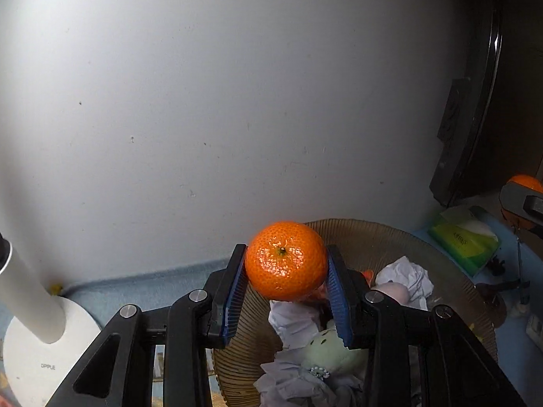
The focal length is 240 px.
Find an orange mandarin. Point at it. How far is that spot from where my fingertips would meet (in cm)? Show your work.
Where the fingertips would meet: pixel (285, 252), depth ≈ 13.1 cm
Orange mandarin: pixel (286, 260), depth ≈ 9.8 cm
Forward = object depth - fingertip depth = 9.8 - 13.1 = -3.3 cm
Right of the fingertips ≈ 0.1 cm
Down from the fingertips ≈ -0.5 cm
Straight-line distance = √(forward² + right² + down²) = √((-3.3)² + 0.1² + (-0.5)²) = 3.3 cm
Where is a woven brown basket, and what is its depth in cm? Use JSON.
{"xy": [459, 288], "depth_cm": 20.0}
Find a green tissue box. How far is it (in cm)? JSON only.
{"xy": [466, 241], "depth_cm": 34.2}
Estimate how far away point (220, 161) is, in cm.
23.2
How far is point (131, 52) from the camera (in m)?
0.152
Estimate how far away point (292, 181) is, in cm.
27.2
